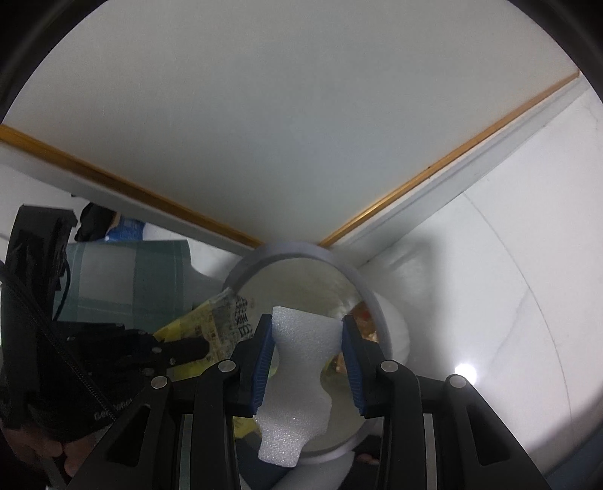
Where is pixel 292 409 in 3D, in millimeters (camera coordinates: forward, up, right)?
(107, -81, -8)

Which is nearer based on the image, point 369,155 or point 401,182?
point 369,155

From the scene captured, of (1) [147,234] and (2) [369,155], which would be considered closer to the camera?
(2) [369,155]

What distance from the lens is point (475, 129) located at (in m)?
0.197

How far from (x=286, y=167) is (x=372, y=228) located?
0.550 ft

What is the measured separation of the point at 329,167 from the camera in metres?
0.193

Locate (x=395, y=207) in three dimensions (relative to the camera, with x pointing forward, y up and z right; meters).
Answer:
(0.280, 0.068, 0.114)

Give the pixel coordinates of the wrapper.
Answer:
(211, 316)

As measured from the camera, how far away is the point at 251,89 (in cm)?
11.1

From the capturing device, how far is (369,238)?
323 millimetres

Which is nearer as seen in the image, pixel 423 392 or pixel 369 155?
pixel 423 392

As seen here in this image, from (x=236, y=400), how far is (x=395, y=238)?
352mm

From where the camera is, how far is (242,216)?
206 millimetres

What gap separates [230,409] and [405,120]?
0.772 feet

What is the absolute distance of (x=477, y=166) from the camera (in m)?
0.267

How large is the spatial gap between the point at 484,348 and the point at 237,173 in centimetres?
39.5

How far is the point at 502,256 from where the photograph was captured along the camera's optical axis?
27.3 centimetres

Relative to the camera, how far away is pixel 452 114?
17.1cm
